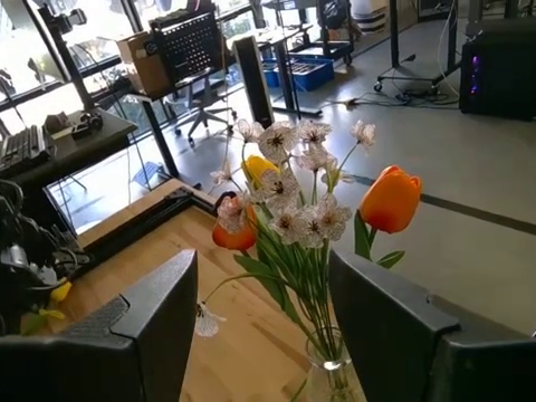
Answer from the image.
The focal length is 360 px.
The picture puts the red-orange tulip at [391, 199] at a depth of 0.236m.
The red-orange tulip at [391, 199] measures 0.032m across.
